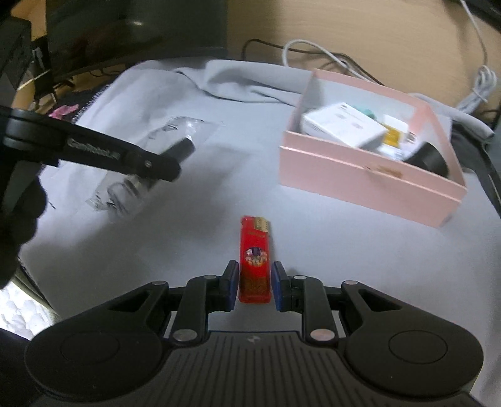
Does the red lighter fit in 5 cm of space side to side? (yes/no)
yes
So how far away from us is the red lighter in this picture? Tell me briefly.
15.8 cm or so.
